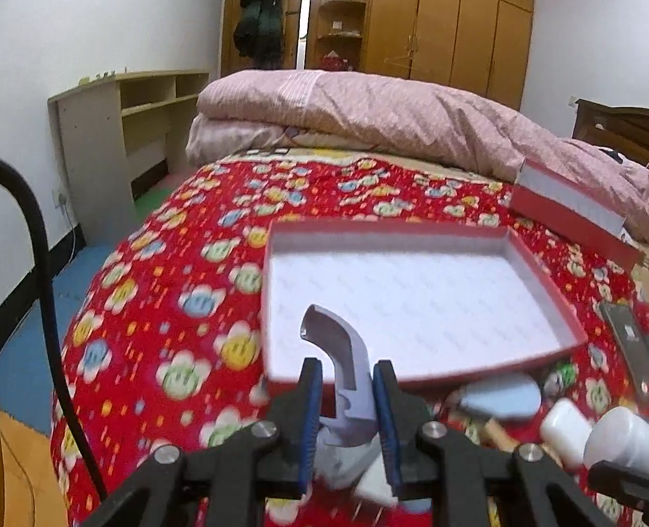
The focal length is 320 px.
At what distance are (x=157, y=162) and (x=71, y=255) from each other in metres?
1.012

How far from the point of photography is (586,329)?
26.1 cm

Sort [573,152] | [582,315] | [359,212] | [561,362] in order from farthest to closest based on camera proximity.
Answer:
[573,152]
[359,212]
[582,315]
[561,362]

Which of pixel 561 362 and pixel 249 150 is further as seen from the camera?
pixel 249 150

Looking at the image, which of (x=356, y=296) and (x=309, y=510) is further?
(x=356, y=296)

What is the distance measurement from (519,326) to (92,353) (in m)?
0.386

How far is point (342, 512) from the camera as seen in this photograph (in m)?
0.144

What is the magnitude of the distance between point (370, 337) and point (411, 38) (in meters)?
2.993

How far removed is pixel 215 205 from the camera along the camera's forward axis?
0.421 meters

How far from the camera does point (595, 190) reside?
0.631 m

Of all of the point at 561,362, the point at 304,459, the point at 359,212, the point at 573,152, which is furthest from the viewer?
the point at 573,152

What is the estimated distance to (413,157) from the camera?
783 millimetres

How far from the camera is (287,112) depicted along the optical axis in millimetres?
738

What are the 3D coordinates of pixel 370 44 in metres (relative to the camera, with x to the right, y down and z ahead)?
(0.368, -1.963, 2.328)

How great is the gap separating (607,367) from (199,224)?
0.491m

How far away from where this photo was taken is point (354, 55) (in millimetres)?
2676

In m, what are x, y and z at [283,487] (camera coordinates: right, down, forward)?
(-0.011, 0.054, 0.063)

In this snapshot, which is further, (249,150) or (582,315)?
(249,150)

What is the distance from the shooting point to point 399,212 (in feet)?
1.351

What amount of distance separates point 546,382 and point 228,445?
0.845 feet

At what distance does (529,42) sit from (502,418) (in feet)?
11.627

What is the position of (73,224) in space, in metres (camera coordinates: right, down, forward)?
(-1.180, -0.209, 1.142)

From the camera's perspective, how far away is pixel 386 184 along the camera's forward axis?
534 mm
